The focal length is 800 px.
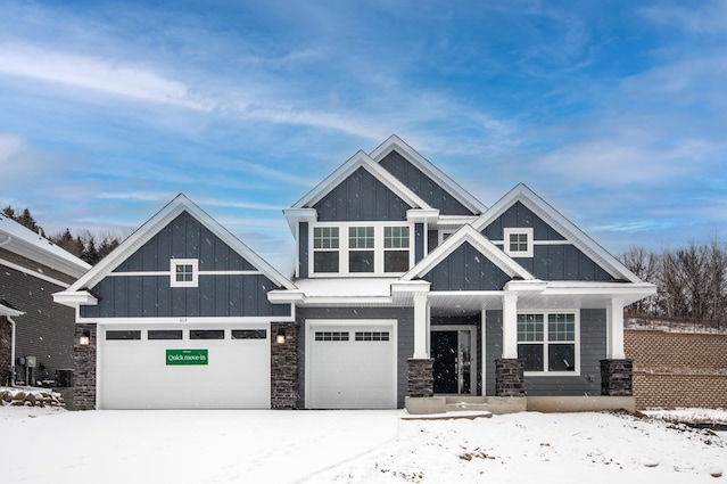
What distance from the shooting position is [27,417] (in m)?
18.6

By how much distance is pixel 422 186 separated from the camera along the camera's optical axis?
2315 cm

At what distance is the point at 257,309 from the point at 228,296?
822 millimetres

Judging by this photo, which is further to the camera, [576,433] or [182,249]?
[182,249]

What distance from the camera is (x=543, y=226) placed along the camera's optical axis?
20.9 m

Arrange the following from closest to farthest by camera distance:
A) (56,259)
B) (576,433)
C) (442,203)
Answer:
(576,433) → (442,203) → (56,259)

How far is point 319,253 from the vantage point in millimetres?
21939

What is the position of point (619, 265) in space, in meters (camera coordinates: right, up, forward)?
(6.44, -0.60, 20.01)

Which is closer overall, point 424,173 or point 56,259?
point 424,173

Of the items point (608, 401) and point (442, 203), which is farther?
point (442, 203)

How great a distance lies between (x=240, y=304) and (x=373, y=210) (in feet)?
14.8

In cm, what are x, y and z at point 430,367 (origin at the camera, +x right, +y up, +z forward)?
(158, -295, 1874)

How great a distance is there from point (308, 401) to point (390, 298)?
3.63 meters

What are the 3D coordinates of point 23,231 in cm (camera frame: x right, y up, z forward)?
(-1201, 36, 2810)

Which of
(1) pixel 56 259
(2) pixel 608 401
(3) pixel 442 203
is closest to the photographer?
(2) pixel 608 401

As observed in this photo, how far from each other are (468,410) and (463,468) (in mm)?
6650

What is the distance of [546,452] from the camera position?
43.7 feet

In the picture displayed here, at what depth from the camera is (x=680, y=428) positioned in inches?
670

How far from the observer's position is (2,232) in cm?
2451

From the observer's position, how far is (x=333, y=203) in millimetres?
21906

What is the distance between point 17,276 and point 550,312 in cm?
1712

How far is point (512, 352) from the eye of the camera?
1891 cm

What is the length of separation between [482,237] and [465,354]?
4.85 metres
